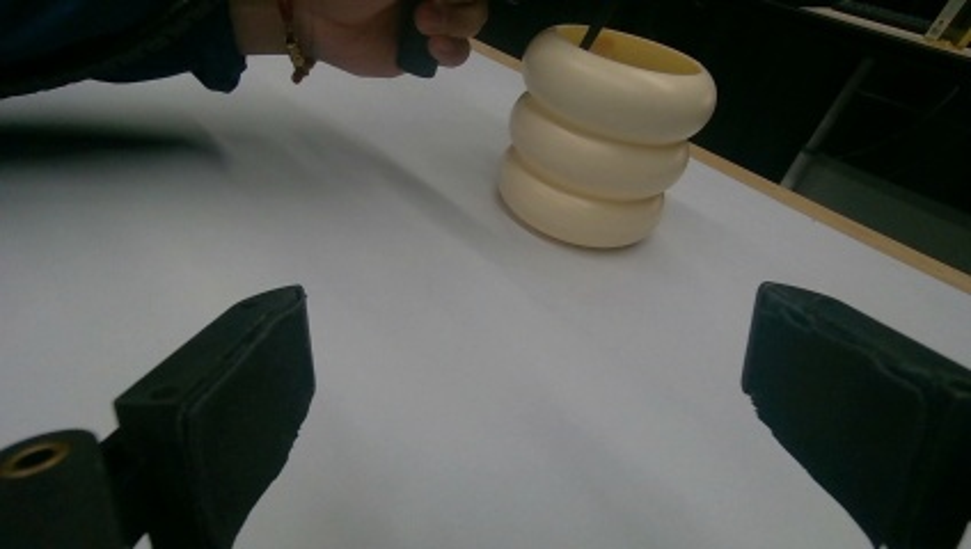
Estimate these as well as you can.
Would you mind estimating how wide the cream holder at (614, 104) is?
A) 0.05m
B) 0.09m
B
Say the depth of the cream holder at (614, 104).
A) 0.46m
B) 0.23m
B
